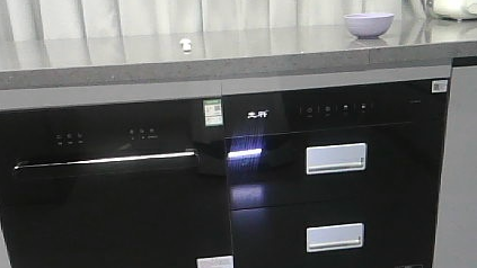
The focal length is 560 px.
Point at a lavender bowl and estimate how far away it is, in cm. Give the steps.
Position in the image: (369, 23)
Edges: (348, 27), (390, 25)
Size in the image = sqrt((390 - 348)^2 + (27 - 25)^2) = 42 px
Physical size: about 11.2 cm
Depth = focal length * physical size / size in the image = 560 * 11.2 / 42 = 149.3 cm
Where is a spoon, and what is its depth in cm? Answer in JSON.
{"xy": [185, 44], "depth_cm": 154.3}
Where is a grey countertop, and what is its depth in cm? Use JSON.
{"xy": [246, 57], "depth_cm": 134.1}
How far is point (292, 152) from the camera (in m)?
1.466
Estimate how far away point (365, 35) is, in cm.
151.0
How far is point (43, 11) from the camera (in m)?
1.836
